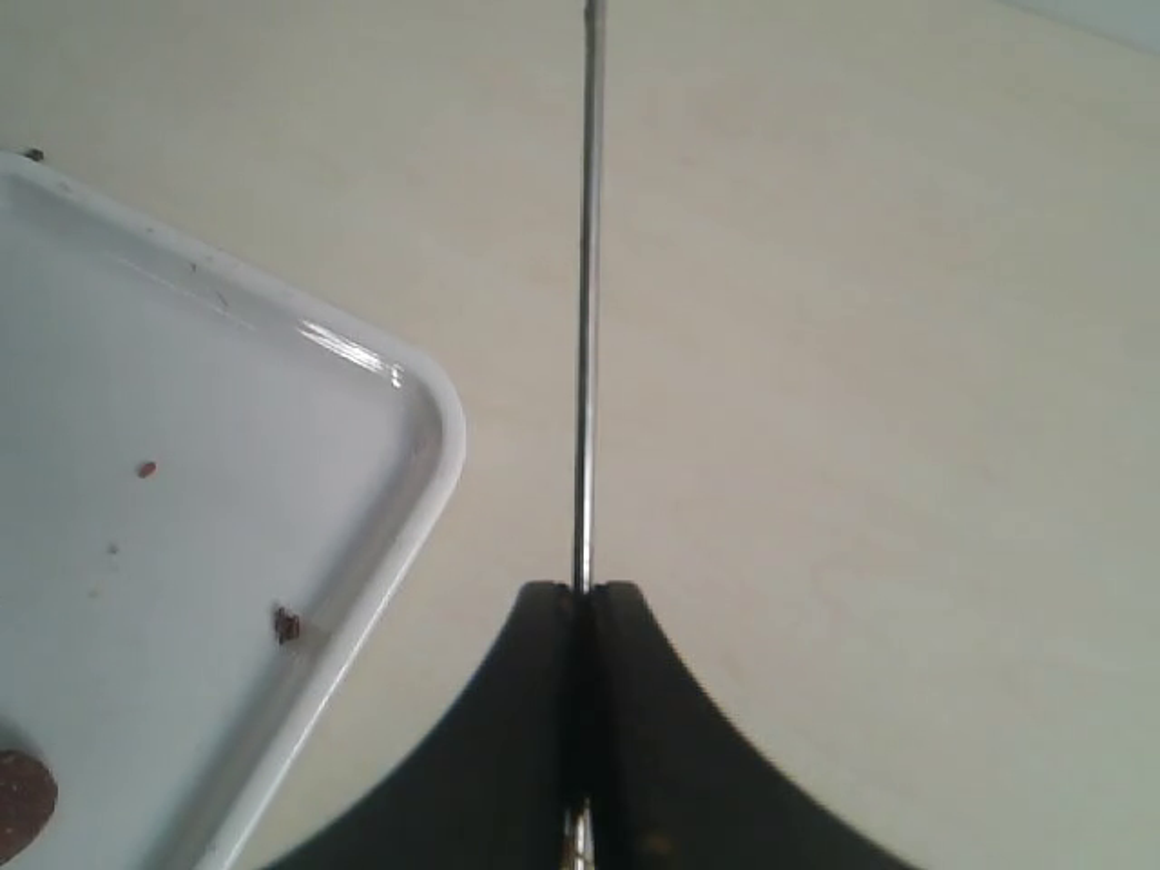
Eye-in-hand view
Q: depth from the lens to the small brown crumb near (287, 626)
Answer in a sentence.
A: Its depth is about 22.0 cm.
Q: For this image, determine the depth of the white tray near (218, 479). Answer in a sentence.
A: Its depth is about 23.5 cm.
